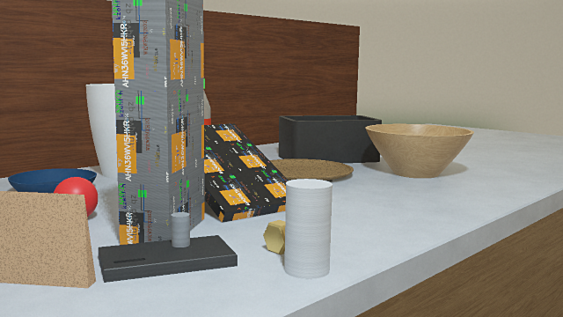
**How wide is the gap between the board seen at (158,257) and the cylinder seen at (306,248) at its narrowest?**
1.5 in.

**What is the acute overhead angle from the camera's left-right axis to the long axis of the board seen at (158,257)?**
22°.

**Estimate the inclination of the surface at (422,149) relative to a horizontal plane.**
57°.

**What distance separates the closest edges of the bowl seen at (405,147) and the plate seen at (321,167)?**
1.8 in.

